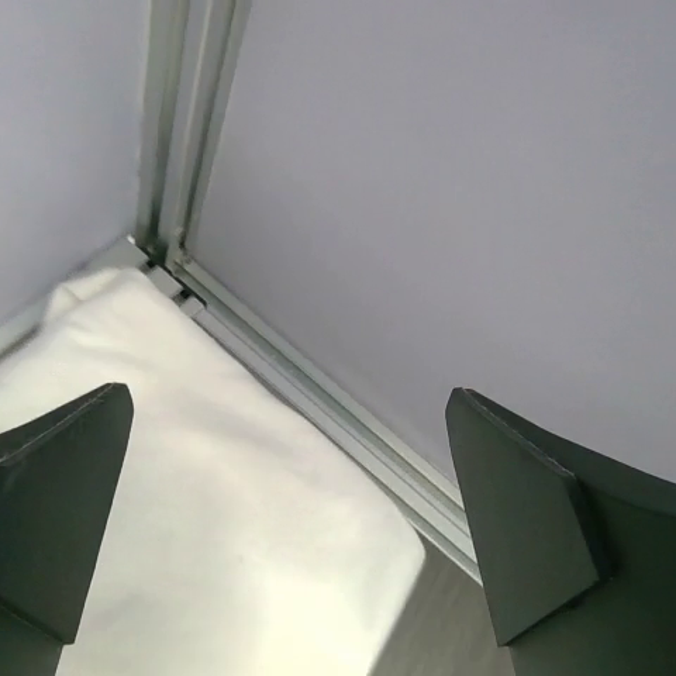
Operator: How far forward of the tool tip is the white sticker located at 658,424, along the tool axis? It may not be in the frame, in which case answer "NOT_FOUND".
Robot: NOT_FOUND
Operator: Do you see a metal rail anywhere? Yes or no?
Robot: yes
